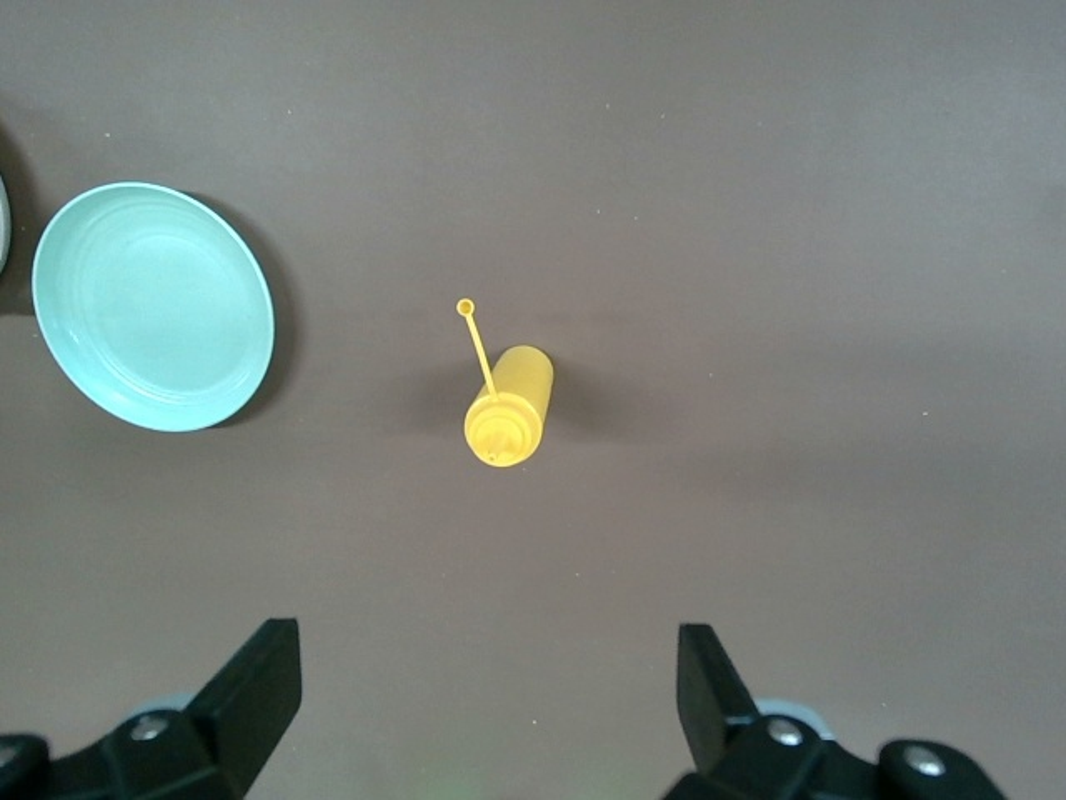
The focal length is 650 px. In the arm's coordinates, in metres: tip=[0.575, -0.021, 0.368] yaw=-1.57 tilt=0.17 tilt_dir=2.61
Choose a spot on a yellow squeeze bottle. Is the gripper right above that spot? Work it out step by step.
Yellow squeeze bottle: at (508, 409)
Spot straight below the gripper: (558, 357)
Gap right in the picture ~ -0.022 m
Gap up in the picture ~ -0.002 m
Picture right, in the arm's axes = (cos(yaw), sin(yaw)) = (cos(-1.57), sin(-1.57)) = (0.001, -1.000)
Picture up, in the arm's axes = (-sin(yaw), cos(yaw)) = (1.000, 0.001)
Move = gap right * picture right + gap up * picture up = -0.022 * (0.001, -1.000) + (-0.002) * (1.000, 0.001) = (-0.002, 0.022) m
Target = tip + move = (0.575, -0.021) + (-0.002, 0.022) = (0.573, 0.001) m
Length of the move = sqrt((-0.002)**2 + 0.022**2) = 0.022 m
Lined up (within 0.02 m)? 0.022 >= 0.02, so no
